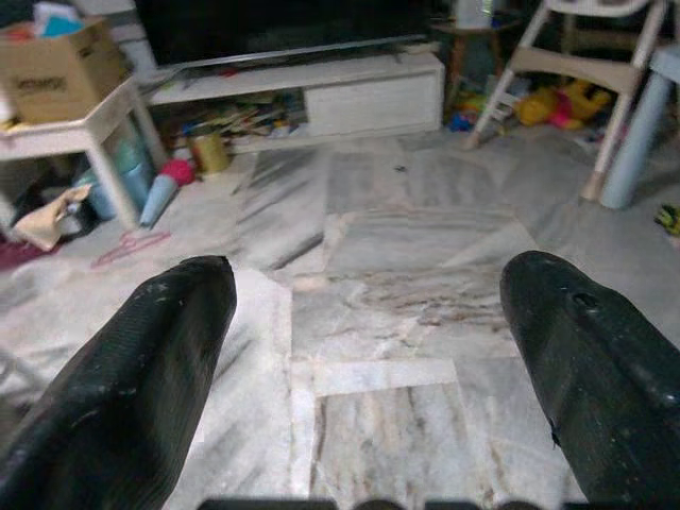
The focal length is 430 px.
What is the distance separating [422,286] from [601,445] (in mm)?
1118

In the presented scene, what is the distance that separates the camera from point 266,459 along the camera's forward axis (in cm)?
86.6

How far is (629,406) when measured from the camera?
0.199 feet

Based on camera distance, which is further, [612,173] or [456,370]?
[612,173]

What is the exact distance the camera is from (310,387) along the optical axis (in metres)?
0.977

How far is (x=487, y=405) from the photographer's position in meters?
0.901

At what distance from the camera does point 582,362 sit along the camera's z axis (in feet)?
0.229

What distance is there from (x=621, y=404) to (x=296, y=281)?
1.191 metres

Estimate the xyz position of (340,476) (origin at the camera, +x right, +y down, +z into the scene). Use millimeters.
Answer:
(-3, 426, 828)

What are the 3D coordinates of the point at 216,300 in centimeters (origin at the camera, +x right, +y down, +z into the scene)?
(-2.5, 0.9, 8.8)

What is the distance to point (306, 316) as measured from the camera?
1134 millimetres

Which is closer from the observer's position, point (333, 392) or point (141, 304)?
point (141, 304)

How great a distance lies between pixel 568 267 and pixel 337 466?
864 mm

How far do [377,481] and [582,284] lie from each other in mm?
851

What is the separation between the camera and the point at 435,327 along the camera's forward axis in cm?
106.3

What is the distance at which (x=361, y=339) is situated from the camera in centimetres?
105.9

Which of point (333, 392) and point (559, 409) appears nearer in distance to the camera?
point (559, 409)
